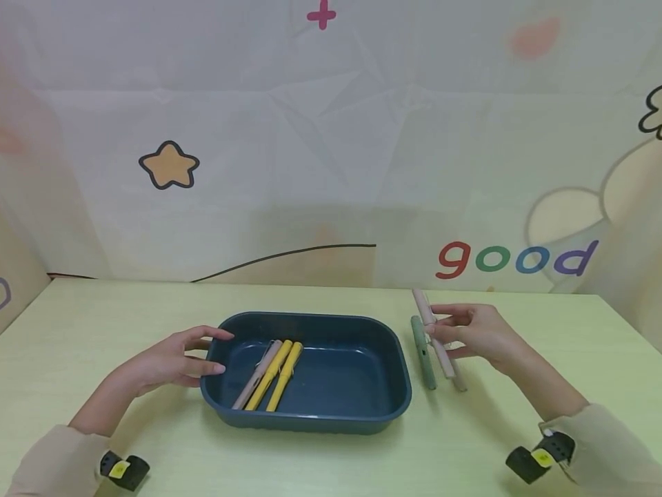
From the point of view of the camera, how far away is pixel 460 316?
465 mm

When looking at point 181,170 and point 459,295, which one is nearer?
point 181,170

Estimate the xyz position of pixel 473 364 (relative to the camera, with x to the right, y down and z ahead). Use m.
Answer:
(0.196, 0.180, 0.521)

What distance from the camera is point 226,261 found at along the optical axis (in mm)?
618

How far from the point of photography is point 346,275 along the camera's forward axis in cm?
64.6

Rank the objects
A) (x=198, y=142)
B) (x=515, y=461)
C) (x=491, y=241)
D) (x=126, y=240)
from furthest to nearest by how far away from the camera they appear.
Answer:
(x=491, y=241), (x=126, y=240), (x=198, y=142), (x=515, y=461)

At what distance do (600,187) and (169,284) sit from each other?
28.60 inches

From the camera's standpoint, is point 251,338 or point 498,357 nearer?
point 498,357

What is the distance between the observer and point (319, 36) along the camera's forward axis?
451 mm

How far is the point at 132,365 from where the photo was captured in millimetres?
354

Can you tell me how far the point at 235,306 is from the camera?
1.937ft

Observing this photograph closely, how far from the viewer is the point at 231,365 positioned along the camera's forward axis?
18.77 inches

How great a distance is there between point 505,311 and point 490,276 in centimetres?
8.0

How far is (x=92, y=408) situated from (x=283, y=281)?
1.208 ft

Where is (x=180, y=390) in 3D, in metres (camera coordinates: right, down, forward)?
(-0.199, 0.209, 0.446)

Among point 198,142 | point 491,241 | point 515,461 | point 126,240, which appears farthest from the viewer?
point 491,241

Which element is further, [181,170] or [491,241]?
[491,241]

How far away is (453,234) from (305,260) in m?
0.257

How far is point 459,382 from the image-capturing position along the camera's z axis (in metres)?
0.495

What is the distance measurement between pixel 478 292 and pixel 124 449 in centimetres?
61.9

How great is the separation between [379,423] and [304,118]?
456 mm

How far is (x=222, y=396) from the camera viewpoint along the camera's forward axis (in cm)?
43.6

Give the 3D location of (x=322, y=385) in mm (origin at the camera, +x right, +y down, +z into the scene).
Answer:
(-11, 201, 467)
